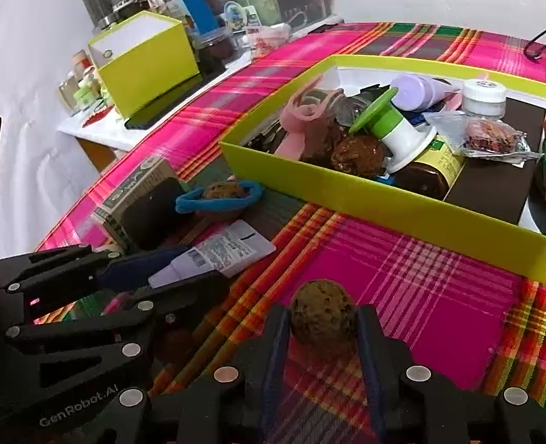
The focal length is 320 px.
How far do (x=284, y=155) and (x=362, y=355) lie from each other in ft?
0.43

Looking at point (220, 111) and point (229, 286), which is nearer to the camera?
point (229, 286)

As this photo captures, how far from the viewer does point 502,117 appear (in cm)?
14.3

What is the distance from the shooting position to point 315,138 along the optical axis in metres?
0.17

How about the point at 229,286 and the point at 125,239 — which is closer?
the point at 229,286

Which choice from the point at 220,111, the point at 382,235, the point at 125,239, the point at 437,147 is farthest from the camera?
the point at 220,111

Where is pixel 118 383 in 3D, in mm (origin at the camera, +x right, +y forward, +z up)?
(-54, 88, -52)

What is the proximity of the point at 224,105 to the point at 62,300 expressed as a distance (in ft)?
0.89

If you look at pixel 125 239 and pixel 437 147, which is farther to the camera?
pixel 125 239

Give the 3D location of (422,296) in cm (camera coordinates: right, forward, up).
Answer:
(6.6, 12.8, -3.4)

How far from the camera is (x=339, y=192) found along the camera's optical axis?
163mm

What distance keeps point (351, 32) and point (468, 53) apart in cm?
20.7

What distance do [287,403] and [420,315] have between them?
69 millimetres

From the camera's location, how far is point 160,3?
2.229 feet

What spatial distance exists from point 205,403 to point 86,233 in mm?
264

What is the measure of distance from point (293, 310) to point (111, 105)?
0.62 metres

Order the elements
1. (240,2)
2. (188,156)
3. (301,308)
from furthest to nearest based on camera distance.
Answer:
(240,2)
(188,156)
(301,308)

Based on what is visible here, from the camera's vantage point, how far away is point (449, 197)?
0.13 m

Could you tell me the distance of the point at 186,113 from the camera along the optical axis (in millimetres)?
373

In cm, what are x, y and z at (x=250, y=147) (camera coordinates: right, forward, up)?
(-1.6, 21.6, 5.1)

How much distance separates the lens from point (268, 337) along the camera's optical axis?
96 mm

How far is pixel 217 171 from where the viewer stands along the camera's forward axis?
255mm

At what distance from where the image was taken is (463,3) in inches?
15.31
